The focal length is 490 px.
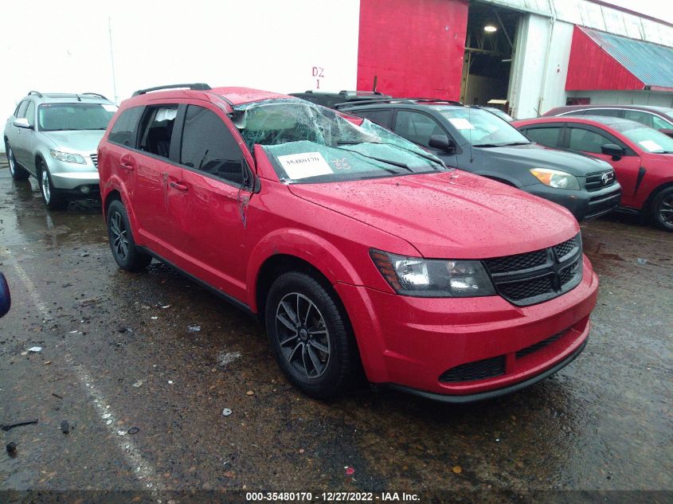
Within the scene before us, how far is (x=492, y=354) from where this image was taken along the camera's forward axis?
91.0 inches

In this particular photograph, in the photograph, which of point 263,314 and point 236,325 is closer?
point 263,314

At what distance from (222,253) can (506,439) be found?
6.86ft

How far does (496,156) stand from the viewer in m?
5.86

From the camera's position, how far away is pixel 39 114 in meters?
8.30

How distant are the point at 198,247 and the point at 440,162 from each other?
1962 millimetres

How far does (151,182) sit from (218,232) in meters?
1.12

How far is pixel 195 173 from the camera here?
11.6 feet

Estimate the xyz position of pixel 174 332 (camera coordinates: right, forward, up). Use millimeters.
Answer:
(-1245, 3758, -617)

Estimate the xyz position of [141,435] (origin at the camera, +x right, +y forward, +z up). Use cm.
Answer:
(-103, 258, -97)

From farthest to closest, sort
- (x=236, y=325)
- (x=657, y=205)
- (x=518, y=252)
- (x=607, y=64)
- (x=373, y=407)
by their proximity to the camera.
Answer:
(x=607, y=64)
(x=657, y=205)
(x=236, y=325)
(x=373, y=407)
(x=518, y=252)

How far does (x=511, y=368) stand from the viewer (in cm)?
241

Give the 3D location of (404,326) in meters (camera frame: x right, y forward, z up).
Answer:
(0.32, 2.29, -0.35)

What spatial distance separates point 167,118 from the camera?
4.08m

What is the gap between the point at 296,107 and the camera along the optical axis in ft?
12.0

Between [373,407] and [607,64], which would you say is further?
[607,64]

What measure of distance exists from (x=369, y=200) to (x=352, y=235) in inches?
15.0

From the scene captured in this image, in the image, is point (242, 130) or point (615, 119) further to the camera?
point (615, 119)

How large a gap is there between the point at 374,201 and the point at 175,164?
1.83m

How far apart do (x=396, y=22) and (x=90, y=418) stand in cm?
1860

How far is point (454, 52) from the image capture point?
20.5 meters

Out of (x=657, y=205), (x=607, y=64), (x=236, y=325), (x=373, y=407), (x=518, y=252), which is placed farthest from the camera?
(x=607, y=64)

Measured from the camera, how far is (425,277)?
2.32m
